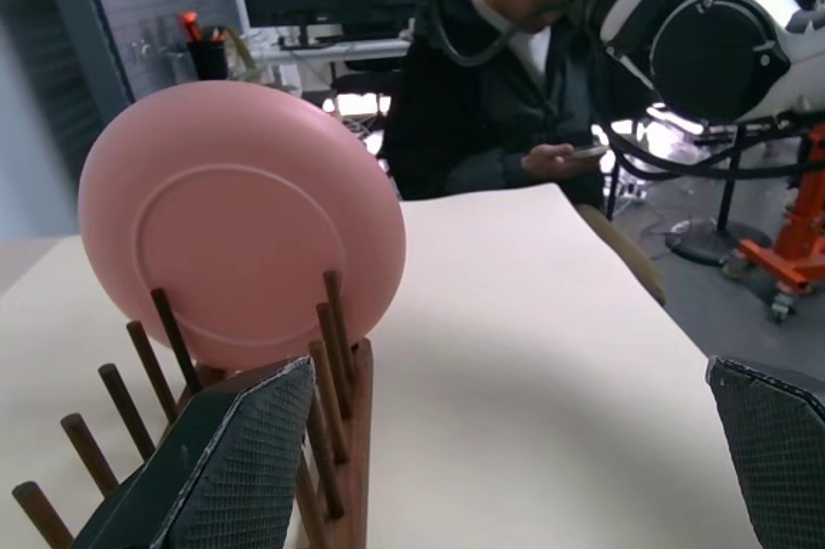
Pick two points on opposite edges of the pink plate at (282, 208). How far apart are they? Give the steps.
True size ≈ 18.6 cm
Edges: (90, 259), (388, 181)
Apparent size = √((388 - 90)² + (259 - 181)²) = 308 px
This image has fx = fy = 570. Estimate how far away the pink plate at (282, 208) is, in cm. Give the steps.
Distance from the camera = focal length · true size / apparent size = 570 · 18.6 / 308 = 34.4 cm
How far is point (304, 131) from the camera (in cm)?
30.7
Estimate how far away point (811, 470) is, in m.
0.073
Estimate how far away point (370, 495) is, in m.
0.317
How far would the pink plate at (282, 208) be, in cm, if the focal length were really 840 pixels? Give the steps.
Distance from the camera = focal length · true size / apparent size = 840 · 18.6 / 308 = 50.7 cm
